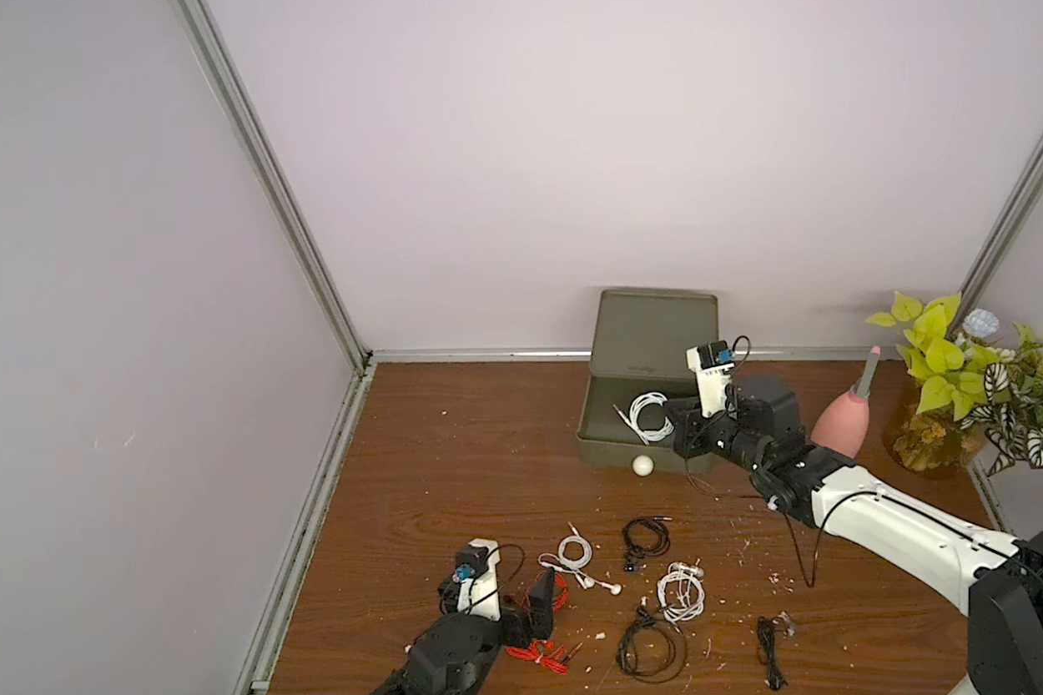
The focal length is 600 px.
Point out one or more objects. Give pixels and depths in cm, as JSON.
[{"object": "potted green plant", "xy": [939, 425], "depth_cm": 96.2}]
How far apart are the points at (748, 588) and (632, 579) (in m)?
0.178
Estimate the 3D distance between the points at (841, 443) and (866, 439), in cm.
4.6
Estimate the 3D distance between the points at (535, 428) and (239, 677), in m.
0.593
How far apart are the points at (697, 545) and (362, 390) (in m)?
0.731
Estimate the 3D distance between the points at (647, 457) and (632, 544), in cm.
17.8
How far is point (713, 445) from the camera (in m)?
0.755
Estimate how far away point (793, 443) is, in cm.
67.8
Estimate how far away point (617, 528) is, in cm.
99.1
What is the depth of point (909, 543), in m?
0.532
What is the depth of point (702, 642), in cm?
87.1
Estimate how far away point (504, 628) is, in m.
0.725
